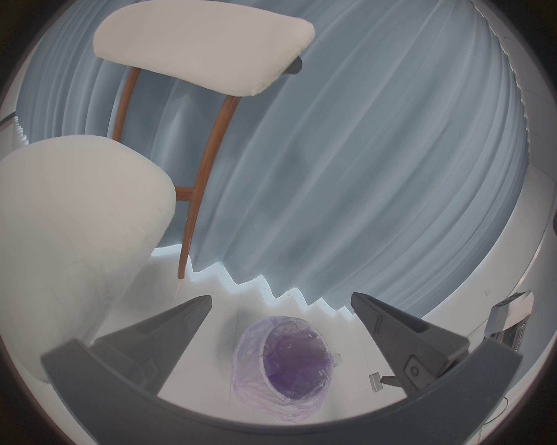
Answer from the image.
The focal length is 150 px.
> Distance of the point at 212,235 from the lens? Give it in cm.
approx. 47.2 centimeters
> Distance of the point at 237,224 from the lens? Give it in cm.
approx. 52.6 centimeters
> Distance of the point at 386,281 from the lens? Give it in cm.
approx. 67.0 centimeters
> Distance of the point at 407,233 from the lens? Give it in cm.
approx. 51.5 centimeters
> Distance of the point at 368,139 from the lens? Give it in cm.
approx. 40.3 centimeters
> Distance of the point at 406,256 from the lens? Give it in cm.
approx. 57.8 centimeters
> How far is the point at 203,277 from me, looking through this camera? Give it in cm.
approx. 57.7 centimeters
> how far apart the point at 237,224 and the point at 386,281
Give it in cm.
approx. 80.4 centimeters
